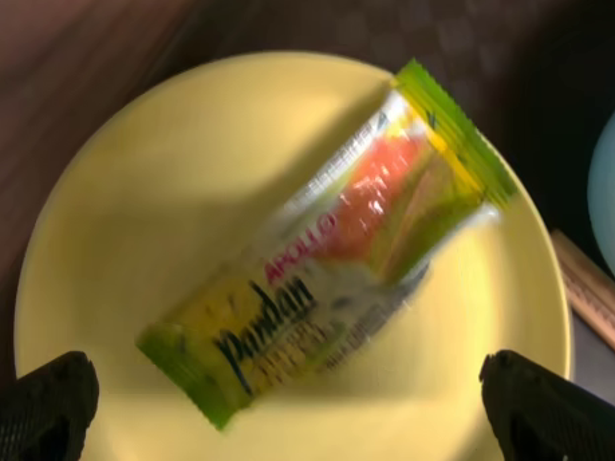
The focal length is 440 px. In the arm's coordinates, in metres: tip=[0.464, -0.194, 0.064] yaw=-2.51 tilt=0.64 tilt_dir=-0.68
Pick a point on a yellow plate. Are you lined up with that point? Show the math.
Yellow plate: at (198, 158)
Spot straight below the gripper: (310, 348)
Gap right in the picture ≈ -0.046 m
Gap up in the picture ≈ 0.068 m
Picture right, in the arm's axes = (cos(yaw), sin(yaw)) = (cos(-2.51), sin(-2.51)) = (-0.807, -0.590)
Picture up, in the arm's axes = (-sin(yaw), cos(yaw)) = (0.590, -0.807)
Move = gap right · picture right + gap up · picture up = -0.046 · (-0.807, -0.590) + 0.068 · (0.590, -0.807) = (0.077, -0.028) m
Goal = tip + move = (0.464, -0.194) + (0.077, -0.028) = (0.541, -0.222) m
Length of the move = √(0.077² + (-0.028)²) = 0.082 m
Lined up (within 0.02 m)? 0.082 ≥ 0.02, so no
